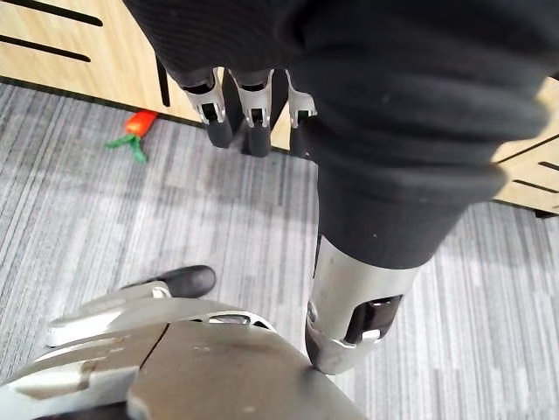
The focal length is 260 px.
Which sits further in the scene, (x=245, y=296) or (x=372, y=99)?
(x=245, y=296)

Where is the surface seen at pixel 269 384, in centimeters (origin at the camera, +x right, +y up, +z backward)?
(-0.7, -6.7, -10.6)

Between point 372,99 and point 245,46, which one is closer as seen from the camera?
point 372,99

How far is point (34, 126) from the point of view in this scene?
23.16 inches

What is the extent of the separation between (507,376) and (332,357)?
103.5cm

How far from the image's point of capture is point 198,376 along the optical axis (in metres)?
0.110

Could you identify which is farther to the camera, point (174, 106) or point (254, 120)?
point (174, 106)

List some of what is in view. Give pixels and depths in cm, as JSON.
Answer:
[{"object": "small carrot", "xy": [138, 125], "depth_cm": 62.7}]

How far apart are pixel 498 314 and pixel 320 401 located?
1006mm

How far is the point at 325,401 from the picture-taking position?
0.101 meters

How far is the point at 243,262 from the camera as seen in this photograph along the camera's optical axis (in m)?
0.646

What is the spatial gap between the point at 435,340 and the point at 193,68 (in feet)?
2.927

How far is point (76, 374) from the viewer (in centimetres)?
12.3

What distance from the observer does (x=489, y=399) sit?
29.53 inches

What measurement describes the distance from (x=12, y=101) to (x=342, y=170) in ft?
2.817

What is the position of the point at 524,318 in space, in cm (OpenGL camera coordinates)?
(77.3, -32.8, -85.5)

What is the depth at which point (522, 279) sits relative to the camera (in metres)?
0.893

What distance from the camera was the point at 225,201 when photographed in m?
0.671
